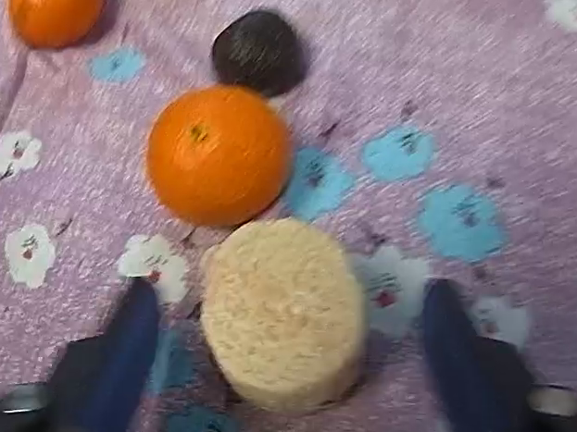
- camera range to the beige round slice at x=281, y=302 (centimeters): 10
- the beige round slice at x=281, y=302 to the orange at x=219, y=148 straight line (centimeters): 4
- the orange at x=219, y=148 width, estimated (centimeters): 3
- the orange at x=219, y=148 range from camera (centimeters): 13
